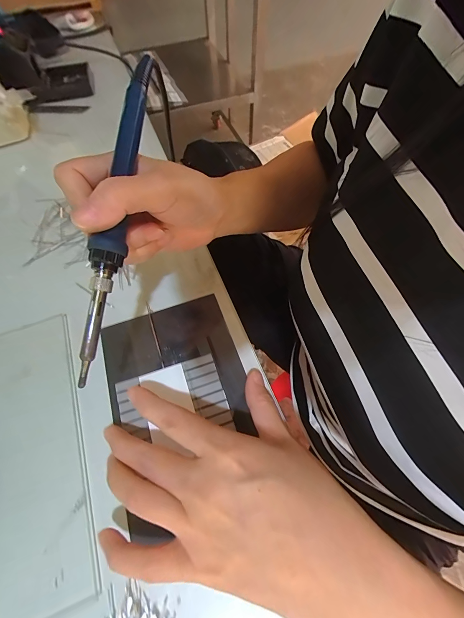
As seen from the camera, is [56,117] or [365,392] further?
[56,117]

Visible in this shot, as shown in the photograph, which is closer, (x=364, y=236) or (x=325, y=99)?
(x=364, y=236)

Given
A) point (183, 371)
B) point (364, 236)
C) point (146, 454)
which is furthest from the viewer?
point (183, 371)

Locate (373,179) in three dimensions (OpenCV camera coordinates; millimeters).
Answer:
(92, -84, 190)

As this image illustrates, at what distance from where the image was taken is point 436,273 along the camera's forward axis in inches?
6.83

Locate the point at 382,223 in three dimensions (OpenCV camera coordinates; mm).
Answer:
(99, -57, 193)

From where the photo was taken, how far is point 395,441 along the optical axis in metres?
0.18

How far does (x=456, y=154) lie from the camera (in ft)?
0.52

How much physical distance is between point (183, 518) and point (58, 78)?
63.1 cm

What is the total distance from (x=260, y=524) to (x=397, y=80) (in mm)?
265

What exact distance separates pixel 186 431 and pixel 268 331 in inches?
10.25

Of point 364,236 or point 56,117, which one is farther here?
point 56,117

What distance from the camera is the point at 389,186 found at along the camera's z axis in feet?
0.61

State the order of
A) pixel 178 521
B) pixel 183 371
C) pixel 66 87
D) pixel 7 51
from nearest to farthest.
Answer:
pixel 178 521, pixel 183 371, pixel 7 51, pixel 66 87

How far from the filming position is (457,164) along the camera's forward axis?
0.517 feet

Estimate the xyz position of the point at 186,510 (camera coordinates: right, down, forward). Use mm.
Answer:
(-24, 107, 154)

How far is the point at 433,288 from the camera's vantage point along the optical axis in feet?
0.57

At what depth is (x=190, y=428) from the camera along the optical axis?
0.561ft

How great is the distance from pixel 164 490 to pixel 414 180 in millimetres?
232

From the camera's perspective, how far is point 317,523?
0.448 feet

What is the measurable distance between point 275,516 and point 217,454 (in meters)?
0.04

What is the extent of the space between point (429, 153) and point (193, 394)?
219 mm

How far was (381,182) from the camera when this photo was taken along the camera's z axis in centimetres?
18.8
